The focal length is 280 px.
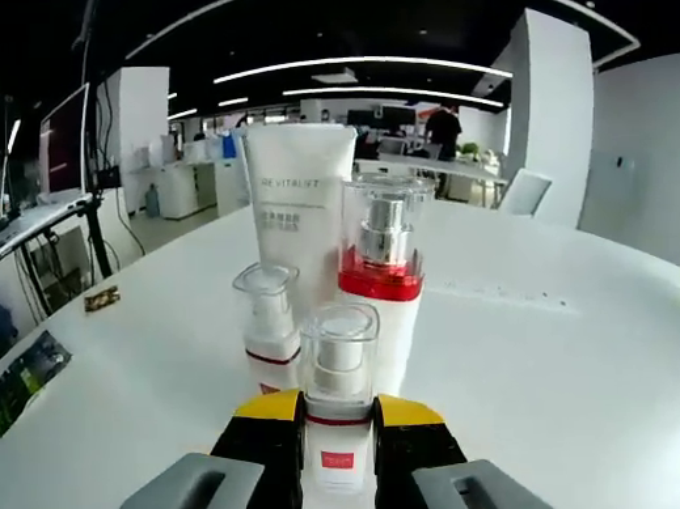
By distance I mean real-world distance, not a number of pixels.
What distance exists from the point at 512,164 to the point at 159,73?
5155 mm

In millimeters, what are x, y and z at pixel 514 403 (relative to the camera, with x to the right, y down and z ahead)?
(148, 124, 175)

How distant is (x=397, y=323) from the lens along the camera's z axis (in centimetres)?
11.5

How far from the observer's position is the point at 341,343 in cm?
8.6

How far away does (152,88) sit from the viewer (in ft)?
10.125

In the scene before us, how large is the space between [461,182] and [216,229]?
14.042ft

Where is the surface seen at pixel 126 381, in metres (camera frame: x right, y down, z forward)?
(-0.199, 0.115, 0.179)

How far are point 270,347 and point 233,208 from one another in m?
2.789

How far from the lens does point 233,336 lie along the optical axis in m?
0.255

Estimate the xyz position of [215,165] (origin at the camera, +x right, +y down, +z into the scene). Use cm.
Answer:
(-126.9, -92.5, 253.5)

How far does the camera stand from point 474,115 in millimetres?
4692

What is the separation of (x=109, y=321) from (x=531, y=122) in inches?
109.72

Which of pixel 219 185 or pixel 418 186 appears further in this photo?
pixel 219 185

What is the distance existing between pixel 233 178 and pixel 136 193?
2.280 m

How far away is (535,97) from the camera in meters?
1.683

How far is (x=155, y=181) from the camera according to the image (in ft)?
10.598

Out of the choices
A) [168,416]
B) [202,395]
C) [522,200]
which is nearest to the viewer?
[168,416]

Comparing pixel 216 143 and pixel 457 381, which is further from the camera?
pixel 216 143

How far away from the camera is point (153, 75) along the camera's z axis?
2.998m

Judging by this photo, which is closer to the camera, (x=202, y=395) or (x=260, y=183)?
(x=260, y=183)

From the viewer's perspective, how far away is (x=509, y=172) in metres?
2.369

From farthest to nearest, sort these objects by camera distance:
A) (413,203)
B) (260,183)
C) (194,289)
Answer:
1. (194,289)
2. (260,183)
3. (413,203)

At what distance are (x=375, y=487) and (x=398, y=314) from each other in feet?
0.386
